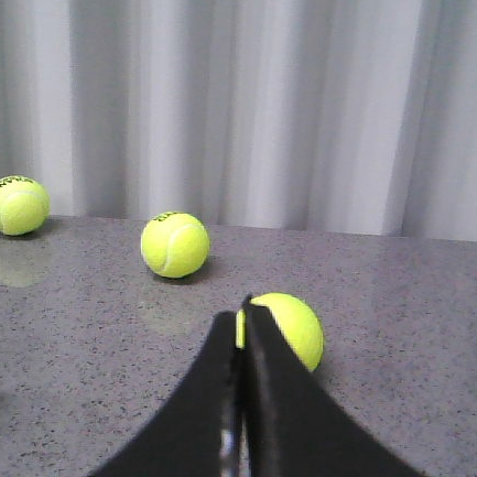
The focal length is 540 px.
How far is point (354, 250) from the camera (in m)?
0.65
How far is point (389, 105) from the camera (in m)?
0.65
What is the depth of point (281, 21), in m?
0.61
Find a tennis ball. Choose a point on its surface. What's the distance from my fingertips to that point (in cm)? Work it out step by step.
Where the fingertips would meet: pixel (247, 348), depth ≈ 11.7 cm
Tennis ball: pixel (174, 237), depth ≈ 51.6 cm
Ahead = object depth − fingertip depth = 51.6 − 11.7 = 39.9 cm
Right of the fingertips ≈ -5.9 cm
Down from the fingertips ≈ 0.4 cm
Total distance = √(ahead² + right² + down²) = √(39.9² + (-5.9)² + 0.4²) = 40.3 cm
